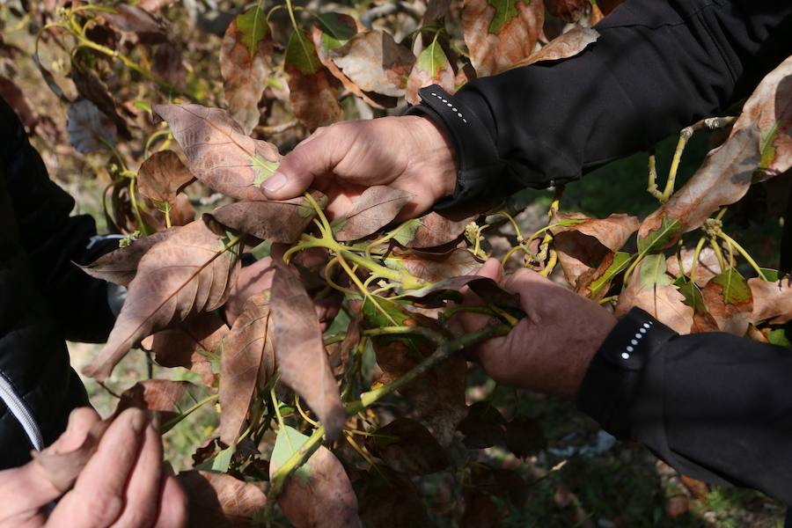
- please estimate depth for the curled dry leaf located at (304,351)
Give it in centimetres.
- That's 69.2 cm.
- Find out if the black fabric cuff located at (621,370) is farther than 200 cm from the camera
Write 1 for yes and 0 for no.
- 0
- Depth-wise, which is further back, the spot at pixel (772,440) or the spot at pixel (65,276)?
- That's the spot at pixel (65,276).
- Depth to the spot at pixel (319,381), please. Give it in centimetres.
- That's 68.2 cm.
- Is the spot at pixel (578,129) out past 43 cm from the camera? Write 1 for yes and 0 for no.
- 1
